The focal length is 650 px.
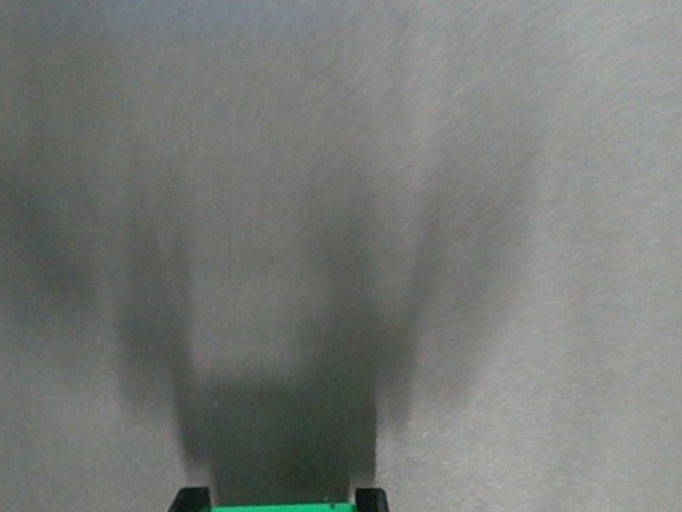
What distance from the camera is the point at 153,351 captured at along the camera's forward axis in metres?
0.167

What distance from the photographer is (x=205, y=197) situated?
159mm

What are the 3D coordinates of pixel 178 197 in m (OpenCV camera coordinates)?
(-0.040, -0.014, 0.159)

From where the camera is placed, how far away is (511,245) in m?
0.157

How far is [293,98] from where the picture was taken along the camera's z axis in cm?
15.4

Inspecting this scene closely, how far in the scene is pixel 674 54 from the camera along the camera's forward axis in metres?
0.147

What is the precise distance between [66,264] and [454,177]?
9.9 cm

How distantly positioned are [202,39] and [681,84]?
108mm

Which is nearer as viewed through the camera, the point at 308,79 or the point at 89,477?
the point at 308,79

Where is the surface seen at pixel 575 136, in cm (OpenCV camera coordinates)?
(5.3, -2.7, 15.2)

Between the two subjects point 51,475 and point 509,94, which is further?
point 51,475

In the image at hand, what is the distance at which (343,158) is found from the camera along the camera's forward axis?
0.155 metres

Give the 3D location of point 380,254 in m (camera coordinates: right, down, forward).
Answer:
(0.009, 0.000, 0.159)

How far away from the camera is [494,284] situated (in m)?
0.159

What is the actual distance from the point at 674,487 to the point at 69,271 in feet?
0.544

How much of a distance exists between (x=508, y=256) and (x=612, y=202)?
2.6cm

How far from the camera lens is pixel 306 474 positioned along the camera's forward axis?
0.171m

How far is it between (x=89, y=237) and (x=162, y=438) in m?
0.057

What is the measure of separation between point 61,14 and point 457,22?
91mm

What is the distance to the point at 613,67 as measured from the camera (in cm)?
14.9

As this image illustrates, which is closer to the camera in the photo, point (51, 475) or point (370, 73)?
point (370, 73)
